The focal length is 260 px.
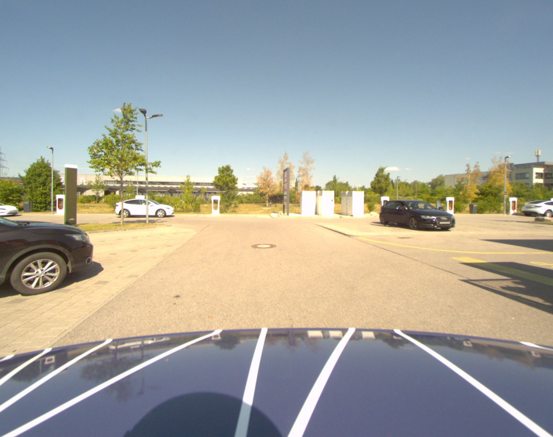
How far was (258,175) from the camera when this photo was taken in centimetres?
4108

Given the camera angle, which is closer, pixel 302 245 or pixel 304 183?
pixel 302 245

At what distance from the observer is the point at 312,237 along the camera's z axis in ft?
34.8

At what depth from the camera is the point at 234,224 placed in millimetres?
16382

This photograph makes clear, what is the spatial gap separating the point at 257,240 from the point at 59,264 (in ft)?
21.2

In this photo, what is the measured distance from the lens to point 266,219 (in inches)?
819

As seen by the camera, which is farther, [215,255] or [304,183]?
[304,183]

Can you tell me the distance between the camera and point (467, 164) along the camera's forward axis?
52.6m

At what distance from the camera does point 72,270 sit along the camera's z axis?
4395mm

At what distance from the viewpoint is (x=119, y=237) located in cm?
1071

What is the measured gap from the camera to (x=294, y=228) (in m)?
13.8

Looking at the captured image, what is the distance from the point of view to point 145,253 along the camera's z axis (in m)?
7.85

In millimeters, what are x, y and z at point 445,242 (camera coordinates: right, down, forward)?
(6007, 829, 9650)

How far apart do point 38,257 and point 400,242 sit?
9.88 meters

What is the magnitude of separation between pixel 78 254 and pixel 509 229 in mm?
18017

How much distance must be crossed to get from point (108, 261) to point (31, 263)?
2855mm

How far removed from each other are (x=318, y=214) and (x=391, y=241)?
48.8 feet

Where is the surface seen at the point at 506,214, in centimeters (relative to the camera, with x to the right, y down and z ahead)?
(2415, -57, 2852)

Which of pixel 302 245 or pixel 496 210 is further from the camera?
pixel 496 210

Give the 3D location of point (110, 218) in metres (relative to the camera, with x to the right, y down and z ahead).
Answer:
(-13.56, 0.00, 20.47)

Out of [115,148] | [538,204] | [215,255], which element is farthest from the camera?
[538,204]

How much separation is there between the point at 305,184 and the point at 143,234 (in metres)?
33.8

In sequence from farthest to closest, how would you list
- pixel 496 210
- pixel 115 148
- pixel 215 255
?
pixel 496 210 > pixel 115 148 > pixel 215 255
